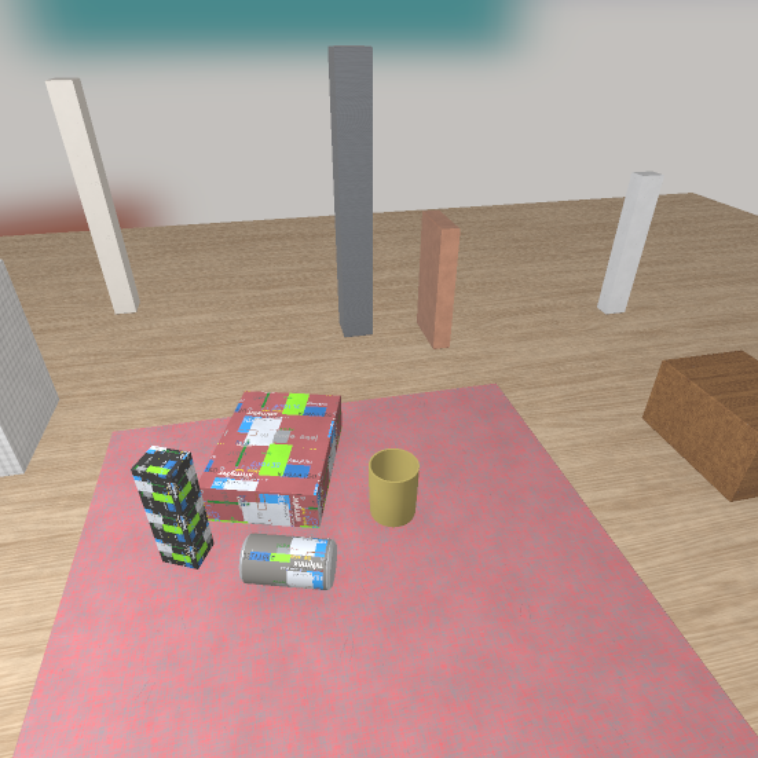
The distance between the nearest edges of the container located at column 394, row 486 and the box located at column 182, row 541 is 23.9 centimetres.
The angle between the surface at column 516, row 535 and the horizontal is 0 degrees.
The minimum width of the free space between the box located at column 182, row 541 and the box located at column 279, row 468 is 3.7 centimetres.
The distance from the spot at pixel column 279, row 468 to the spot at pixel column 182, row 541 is 17.3 centimetres.
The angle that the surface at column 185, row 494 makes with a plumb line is 0 degrees.
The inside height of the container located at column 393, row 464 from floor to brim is 9.3 centimetres.
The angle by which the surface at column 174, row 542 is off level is 90 degrees.
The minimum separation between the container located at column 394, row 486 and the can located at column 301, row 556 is 9.2 centimetres.
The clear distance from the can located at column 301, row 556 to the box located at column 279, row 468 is 5.4 centimetres.
